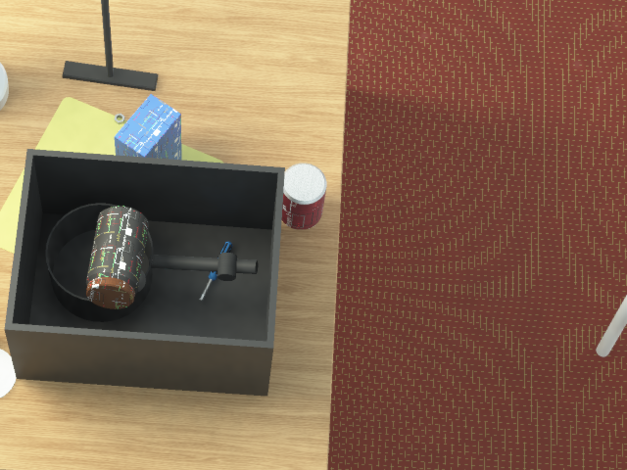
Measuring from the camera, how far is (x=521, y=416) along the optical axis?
3.901 metres

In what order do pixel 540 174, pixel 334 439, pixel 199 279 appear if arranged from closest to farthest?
pixel 199 279, pixel 334 439, pixel 540 174

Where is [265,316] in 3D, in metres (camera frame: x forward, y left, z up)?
(3.077, 0.079, -0.133)

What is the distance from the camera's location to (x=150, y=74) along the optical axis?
10.609ft

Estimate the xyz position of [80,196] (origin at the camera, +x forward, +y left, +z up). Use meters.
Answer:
(3.058, 0.375, 0.062)

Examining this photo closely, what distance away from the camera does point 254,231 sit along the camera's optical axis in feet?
10.291

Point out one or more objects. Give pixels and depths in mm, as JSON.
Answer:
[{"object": "can", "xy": [303, 196], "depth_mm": 3051}]

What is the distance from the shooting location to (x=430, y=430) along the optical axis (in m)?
3.877

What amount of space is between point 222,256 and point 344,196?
1127 millimetres

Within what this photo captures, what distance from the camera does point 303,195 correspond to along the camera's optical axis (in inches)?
120.15

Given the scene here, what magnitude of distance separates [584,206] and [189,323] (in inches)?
52.00

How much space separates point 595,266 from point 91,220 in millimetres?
1366

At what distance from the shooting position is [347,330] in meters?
3.954

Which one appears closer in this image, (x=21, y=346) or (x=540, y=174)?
(x=21, y=346)

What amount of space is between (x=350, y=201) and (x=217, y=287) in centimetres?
102.3

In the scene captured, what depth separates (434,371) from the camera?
3929 millimetres

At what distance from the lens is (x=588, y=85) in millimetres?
4226

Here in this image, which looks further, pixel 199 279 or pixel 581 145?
pixel 581 145
